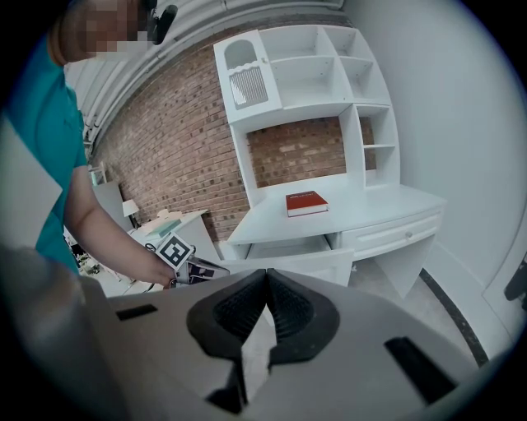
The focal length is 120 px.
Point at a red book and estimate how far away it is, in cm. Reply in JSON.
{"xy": [308, 202], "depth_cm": 54.7}
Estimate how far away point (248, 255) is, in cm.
53.4
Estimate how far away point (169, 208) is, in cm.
123.5
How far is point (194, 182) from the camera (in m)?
1.086
